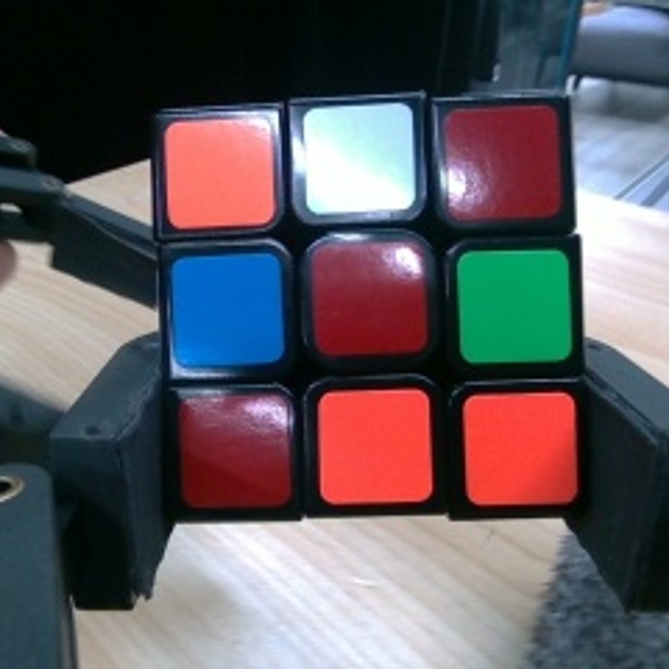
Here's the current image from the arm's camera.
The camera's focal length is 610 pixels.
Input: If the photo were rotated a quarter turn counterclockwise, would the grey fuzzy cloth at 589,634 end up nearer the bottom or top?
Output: top
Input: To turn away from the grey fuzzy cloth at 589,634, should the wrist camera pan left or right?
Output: left
